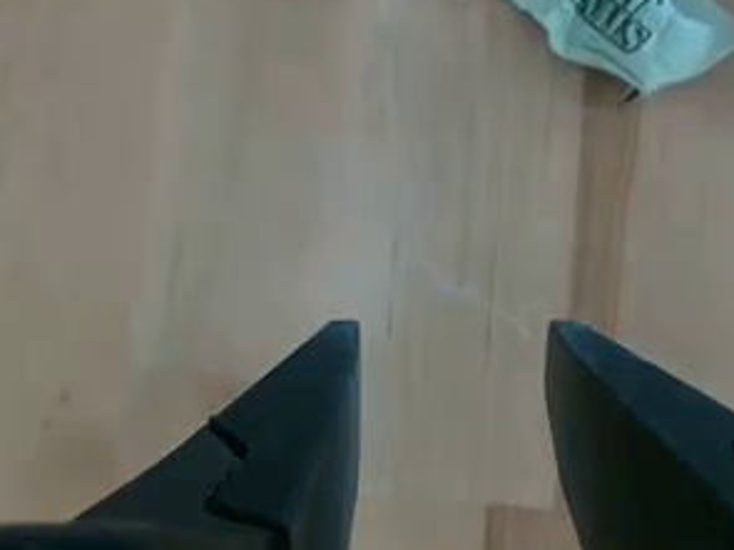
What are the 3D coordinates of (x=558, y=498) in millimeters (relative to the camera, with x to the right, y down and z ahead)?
(37, 43, 158)

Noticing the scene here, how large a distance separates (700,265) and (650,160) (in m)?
0.02

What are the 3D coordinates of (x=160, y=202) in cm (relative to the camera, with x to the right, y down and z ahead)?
(-4.1, -1.5, 16.4)

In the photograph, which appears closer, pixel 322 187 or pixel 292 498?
pixel 292 498

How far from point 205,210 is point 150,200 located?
0.037ft

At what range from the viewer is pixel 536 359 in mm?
159

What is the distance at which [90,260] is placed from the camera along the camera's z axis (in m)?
0.17

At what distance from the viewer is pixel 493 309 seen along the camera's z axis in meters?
0.16

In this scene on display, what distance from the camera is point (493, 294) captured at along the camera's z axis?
0.526 feet

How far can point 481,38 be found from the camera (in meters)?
0.16

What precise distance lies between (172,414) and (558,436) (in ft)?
0.29

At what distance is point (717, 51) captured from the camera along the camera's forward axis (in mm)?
150

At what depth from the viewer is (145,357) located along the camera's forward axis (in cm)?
16.3

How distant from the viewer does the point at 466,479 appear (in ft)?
0.52

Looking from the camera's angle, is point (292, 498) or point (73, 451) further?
point (73, 451)

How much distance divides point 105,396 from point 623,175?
112 millimetres

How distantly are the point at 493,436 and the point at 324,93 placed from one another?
76 mm

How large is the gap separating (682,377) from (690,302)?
15 mm

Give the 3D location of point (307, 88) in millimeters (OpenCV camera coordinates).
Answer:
(-12, -38, 164)

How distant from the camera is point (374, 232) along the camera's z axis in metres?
0.16

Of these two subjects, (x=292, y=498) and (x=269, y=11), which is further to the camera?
(x=269, y=11)
